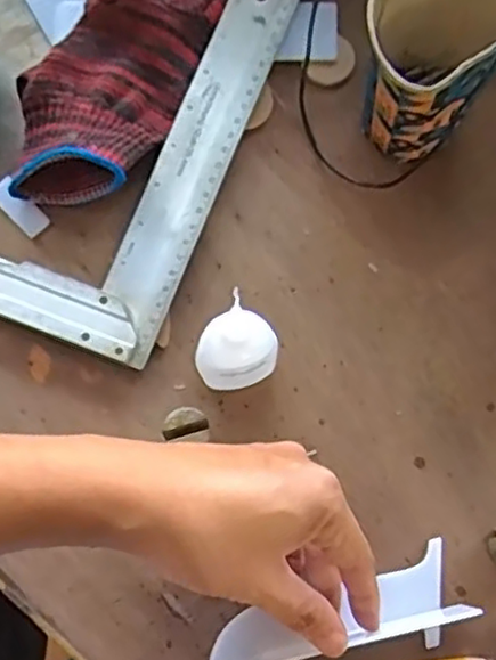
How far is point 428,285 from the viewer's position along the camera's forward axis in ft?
1.478

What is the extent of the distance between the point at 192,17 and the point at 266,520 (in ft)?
1.039

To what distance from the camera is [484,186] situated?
467 mm

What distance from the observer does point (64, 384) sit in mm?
433

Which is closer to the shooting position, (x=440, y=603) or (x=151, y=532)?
(x=151, y=532)

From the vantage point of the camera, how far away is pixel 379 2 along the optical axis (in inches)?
16.06

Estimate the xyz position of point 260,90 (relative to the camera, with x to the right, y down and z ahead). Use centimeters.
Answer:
(0.8, -14.3, 47.6)

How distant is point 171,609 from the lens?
40.0cm

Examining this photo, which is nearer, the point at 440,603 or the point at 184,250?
the point at 440,603

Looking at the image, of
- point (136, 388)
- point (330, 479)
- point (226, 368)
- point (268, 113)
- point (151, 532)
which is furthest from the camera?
point (268, 113)

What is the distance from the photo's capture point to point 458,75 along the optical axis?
0.388 m

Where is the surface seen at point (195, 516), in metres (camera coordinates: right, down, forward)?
(-0.021, 0.076, 0.301)

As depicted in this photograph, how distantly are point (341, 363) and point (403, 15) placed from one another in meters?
0.190

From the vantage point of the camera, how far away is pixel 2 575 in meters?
0.418

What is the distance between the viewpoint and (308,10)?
491mm

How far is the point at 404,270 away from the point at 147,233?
152 millimetres

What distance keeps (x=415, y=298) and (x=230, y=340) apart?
138 millimetres

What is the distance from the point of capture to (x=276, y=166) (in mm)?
470

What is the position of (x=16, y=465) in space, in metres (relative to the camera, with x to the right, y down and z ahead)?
(-0.089, 0.052, 0.285)

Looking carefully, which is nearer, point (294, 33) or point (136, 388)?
point (136, 388)

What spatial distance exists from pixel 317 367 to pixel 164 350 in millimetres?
89

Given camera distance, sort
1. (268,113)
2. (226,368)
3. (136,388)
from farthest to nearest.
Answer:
(268,113) > (136,388) > (226,368)

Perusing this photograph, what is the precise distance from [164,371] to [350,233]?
0.138 meters
